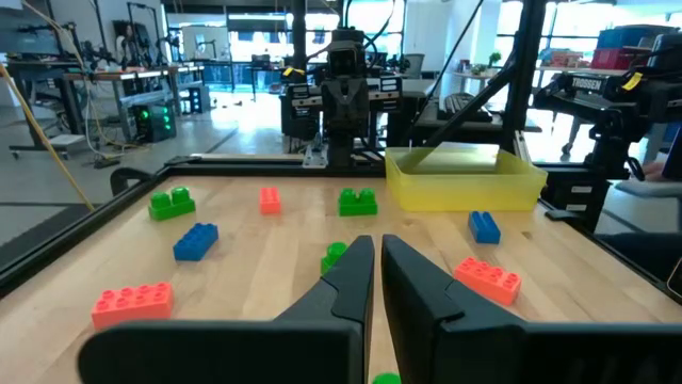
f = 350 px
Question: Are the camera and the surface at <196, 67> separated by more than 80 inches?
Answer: Yes.

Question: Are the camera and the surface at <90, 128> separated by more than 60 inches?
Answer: Yes.

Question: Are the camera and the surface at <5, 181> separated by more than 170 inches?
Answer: No.

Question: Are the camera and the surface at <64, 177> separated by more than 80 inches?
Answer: Yes.

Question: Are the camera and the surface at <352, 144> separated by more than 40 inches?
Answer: No.

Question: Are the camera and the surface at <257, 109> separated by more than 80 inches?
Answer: Yes.

